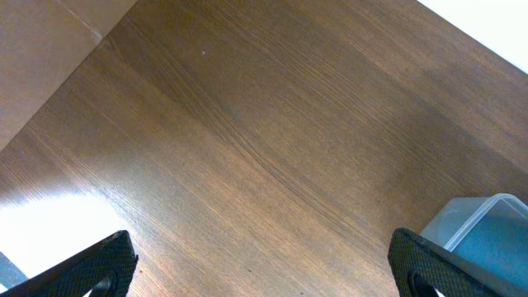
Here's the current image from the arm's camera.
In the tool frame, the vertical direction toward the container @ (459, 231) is down.
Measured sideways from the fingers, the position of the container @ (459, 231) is 22.8 cm right.
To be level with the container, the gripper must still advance 16.7 cm.
